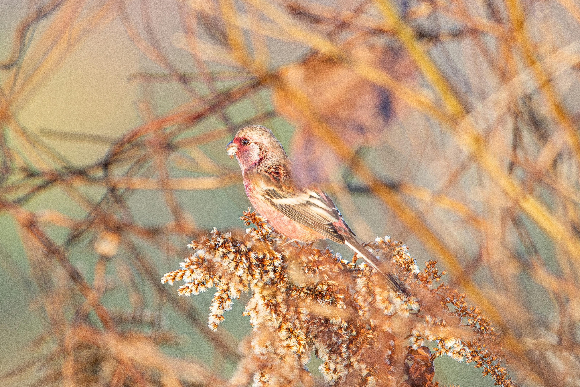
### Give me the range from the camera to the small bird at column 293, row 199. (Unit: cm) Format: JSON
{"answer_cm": 33.4}

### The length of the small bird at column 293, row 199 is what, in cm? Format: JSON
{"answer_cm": 14.0}

